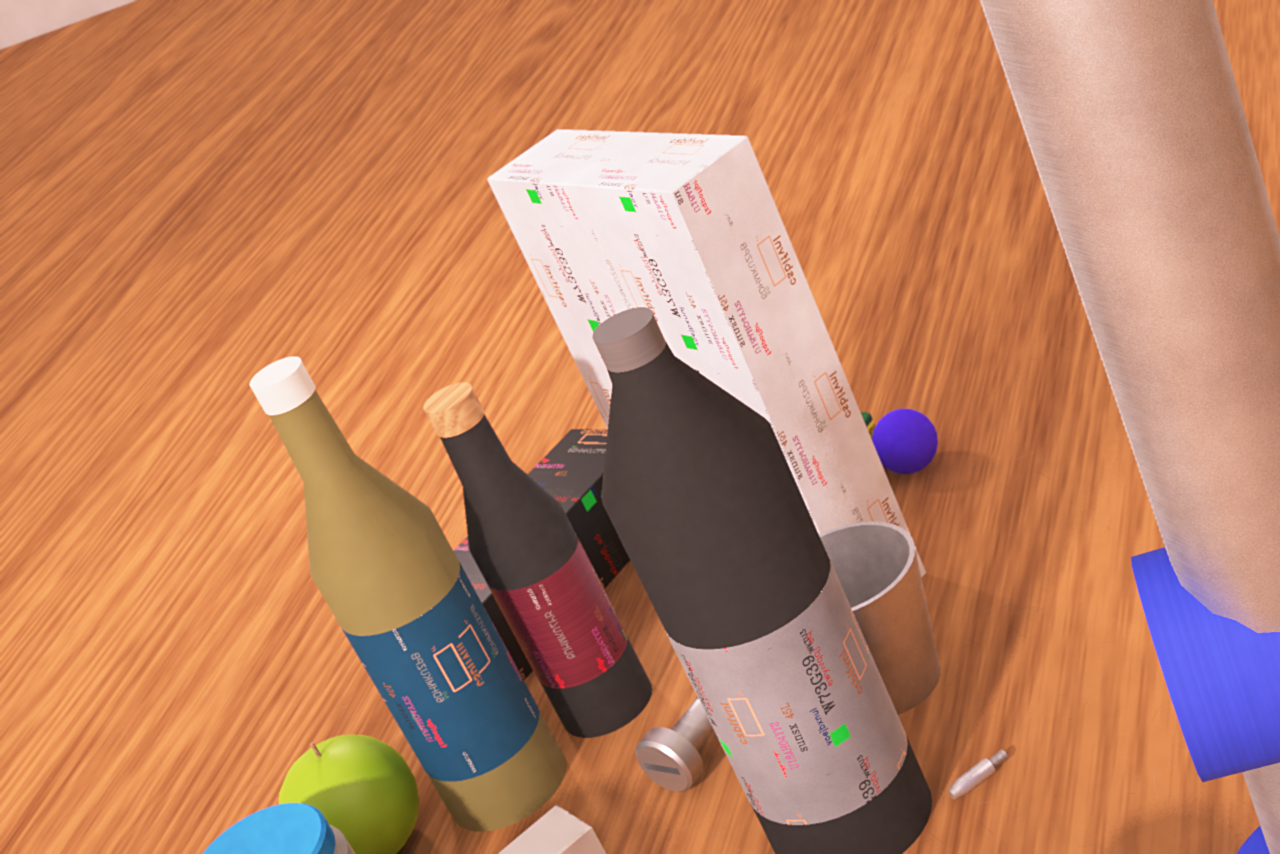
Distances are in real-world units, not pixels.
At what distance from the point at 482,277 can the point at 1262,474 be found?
4.226ft

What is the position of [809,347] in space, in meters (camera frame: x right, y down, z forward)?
(0.096, -0.045, 1.111)

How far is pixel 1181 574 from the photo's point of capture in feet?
2.42

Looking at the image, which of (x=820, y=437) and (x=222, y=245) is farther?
(x=222, y=245)

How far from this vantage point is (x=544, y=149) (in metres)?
1.18

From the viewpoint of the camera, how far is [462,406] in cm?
110.1

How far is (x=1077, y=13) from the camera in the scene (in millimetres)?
614

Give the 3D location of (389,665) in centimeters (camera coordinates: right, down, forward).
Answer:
(-14.0, 13.3, 109.7)

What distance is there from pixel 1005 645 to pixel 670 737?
0.640ft

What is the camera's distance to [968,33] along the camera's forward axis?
1948 millimetres

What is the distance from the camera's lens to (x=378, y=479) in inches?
42.48

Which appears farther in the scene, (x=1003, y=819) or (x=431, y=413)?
(x=431, y=413)

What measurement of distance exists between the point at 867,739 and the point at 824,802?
3.8 centimetres

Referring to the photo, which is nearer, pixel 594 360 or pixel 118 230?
pixel 594 360

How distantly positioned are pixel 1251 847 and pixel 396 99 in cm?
192.2

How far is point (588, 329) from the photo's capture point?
3.923 feet

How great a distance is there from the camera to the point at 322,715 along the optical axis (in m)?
1.34
